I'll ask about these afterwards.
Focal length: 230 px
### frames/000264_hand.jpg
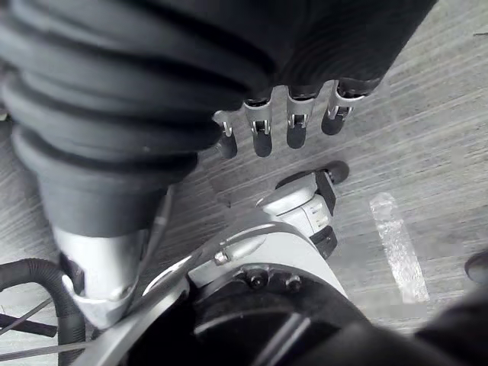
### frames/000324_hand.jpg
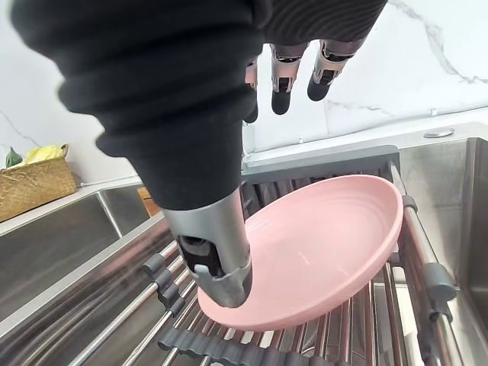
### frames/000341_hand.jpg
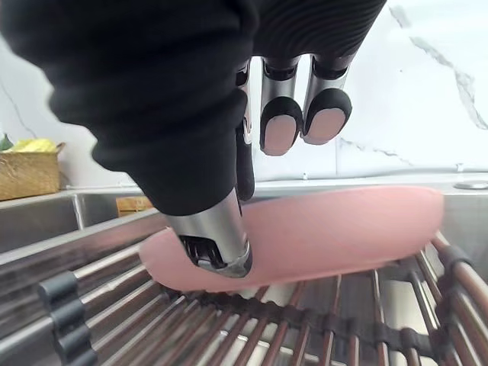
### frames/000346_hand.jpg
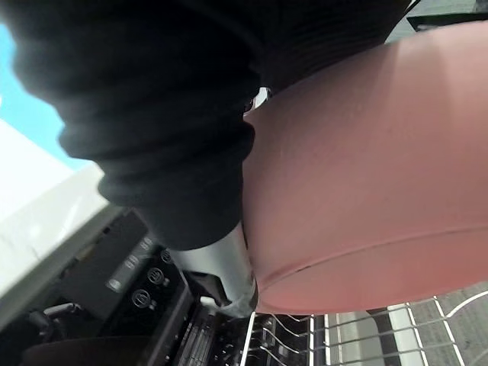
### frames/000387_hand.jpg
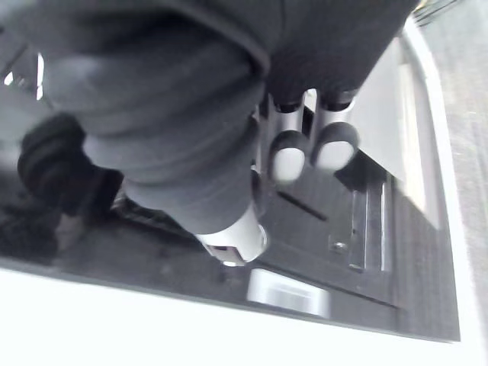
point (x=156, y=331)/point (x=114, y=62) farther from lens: point (x=156, y=331)
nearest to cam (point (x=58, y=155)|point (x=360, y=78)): point (x=360, y=78)
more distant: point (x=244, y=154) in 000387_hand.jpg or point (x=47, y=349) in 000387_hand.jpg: point (x=47, y=349) in 000387_hand.jpg
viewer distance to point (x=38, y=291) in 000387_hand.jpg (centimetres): 9.6
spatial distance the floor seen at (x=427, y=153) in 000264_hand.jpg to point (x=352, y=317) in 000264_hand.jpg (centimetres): 55.5
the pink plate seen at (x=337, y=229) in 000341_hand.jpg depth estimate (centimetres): 10.7
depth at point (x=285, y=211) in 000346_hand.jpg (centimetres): 7.3
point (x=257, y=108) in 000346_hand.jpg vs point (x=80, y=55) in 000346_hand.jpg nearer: point (x=80, y=55) in 000346_hand.jpg
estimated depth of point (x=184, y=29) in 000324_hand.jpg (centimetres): 3.9
